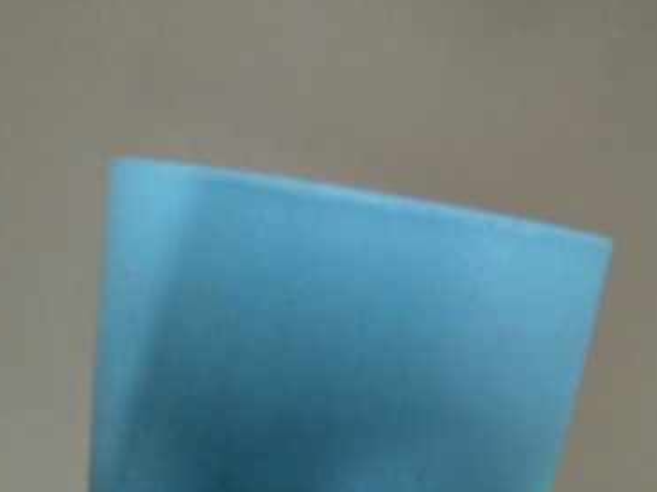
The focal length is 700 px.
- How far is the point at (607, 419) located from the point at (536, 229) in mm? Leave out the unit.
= 513
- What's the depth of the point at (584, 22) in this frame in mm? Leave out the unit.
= 438
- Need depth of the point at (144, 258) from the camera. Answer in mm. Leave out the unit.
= 85
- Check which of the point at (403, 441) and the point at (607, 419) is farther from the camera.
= point at (607, 419)
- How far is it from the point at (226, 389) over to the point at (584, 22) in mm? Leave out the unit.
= 426
